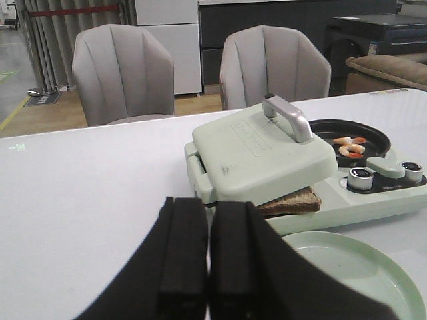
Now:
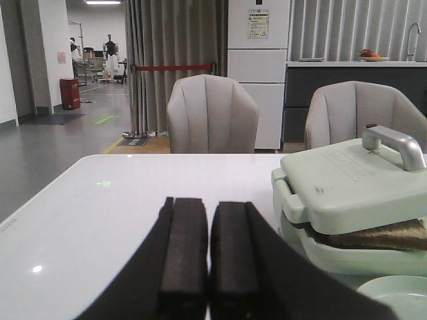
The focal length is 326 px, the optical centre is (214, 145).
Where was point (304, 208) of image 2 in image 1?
[212, 189]
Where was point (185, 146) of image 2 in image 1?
[100, 107]
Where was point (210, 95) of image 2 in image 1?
[119, 48]
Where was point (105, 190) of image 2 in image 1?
[10, 184]
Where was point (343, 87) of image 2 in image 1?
[252, 33]
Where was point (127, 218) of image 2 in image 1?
[39, 215]
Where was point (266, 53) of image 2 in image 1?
out of view
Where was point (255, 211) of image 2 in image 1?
on the gripper
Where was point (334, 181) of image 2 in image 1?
[238, 158]
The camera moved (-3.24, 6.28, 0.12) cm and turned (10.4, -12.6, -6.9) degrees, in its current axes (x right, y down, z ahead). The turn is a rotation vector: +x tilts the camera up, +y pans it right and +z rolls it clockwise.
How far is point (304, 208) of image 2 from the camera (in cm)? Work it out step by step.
Match in image 1: (212, 189)
Lens distortion: small
With the camera's turn undone = (212, 189) rotated by (-10.4, 12.6, 6.9) degrees = (277, 257)
Disparity in y = 257 − 208 = 49 px
Pixels from centre = 257 − 145 = 112 px
Depth = (focal length × move down − pixels from centre × move ahead) ÷ disparity = (326 × 6.28 − 112 × 0.12) ÷ 49 = (2047.28 − 13.44) ÷ 49 = 2033.84 ÷ 49 = 41.5 cm
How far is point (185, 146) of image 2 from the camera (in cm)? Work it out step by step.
Match in image 1: (100, 107)
Lens distortion: small
With the camera's turn undone = (100, 107) rotated by (-10.4, 12.6, 6.9) degrees = (178, 158)
Disparity in y = 158 − 146 = 12 px
Pixels from centre = 158 − 145 = 13 px
Depth = (focal length × move down − pixels from centre × move ahead) ÷ disparity = (326 × 6.28 − 13 × 0.12) ÷ 12 = (2047.28 − 1.56) ÷ 12 = 2045.72 ÷ 12 = 170.5 cm
